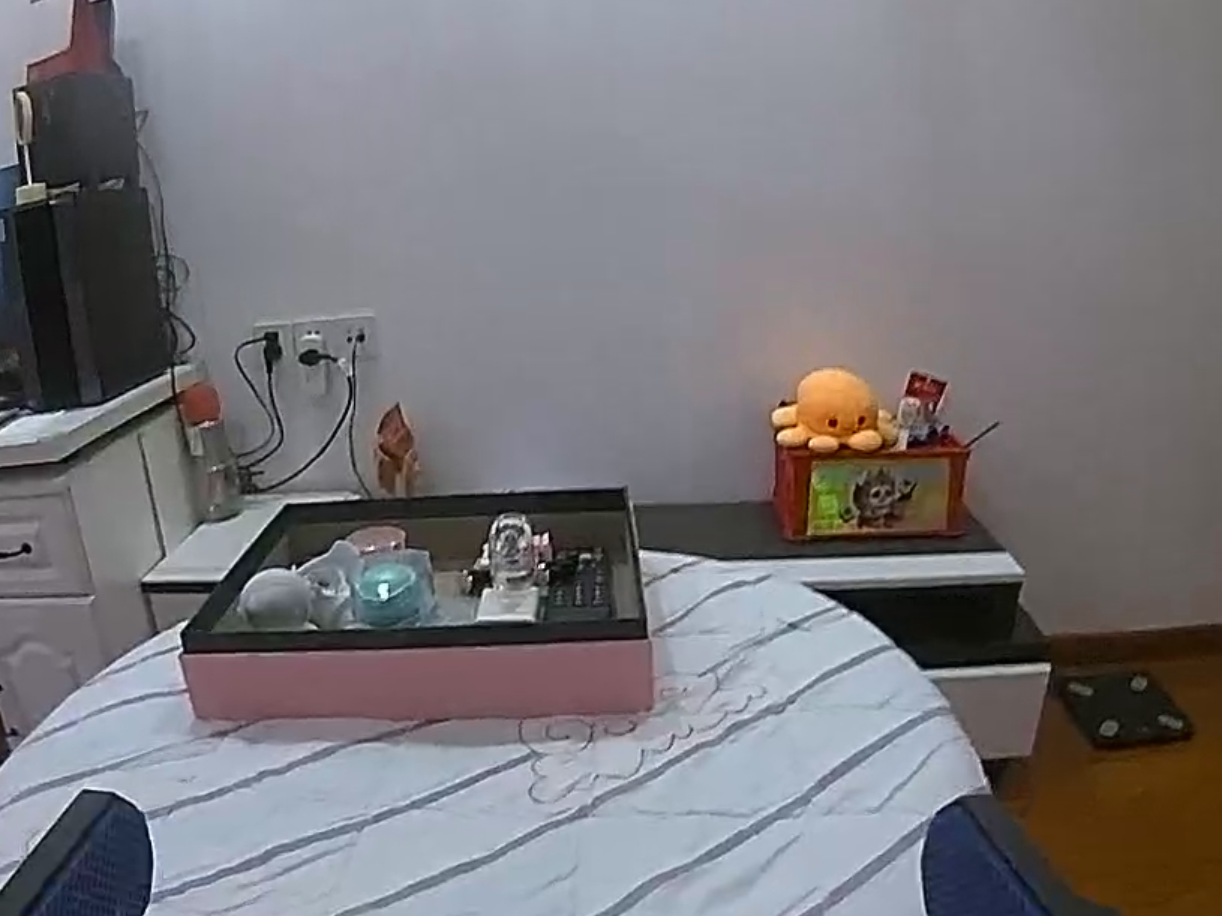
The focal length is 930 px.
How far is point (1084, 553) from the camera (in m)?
1.72
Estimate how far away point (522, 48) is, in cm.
149.1
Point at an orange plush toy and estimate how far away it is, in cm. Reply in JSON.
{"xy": [834, 411], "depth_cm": 147.6}
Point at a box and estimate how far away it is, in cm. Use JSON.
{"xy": [452, 667], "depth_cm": 52.5}
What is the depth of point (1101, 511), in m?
1.69
